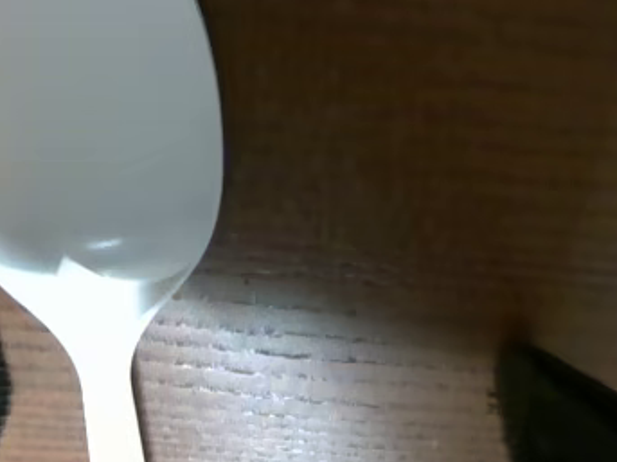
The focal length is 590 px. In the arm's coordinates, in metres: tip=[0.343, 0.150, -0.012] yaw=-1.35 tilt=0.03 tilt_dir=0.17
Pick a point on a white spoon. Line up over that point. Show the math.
White spoon: pixel (71, 81)
Spot straight below the gripper: (239, 373)
Error right in the picture: about -0.022 m
Error up in the picture: about 0.050 m
Picture right, in the arm's axes = (cos(yaw), sin(yaw)) = (cos(-1.35), sin(-1.35)) = (0.219, -0.976)
Picture up, in the arm's axes = (-sin(yaw), cos(yaw)) = (0.976, 0.219)
Move = error right * picture right + error up * picture up = -0.022 * (0.219, -0.976) + 0.050 * (0.976, 0.219) = (0.044, 0.032) m
Goal = tip + move = (0.343, 0.150) + (0.044, 0.032) = (0.387, 0.182) m
Distance to move = sqrt(0.044^2 + 0.032^2) = 0.054 m
Lined up already (within 0.02 m)? 0.054 >= 0.02, so no
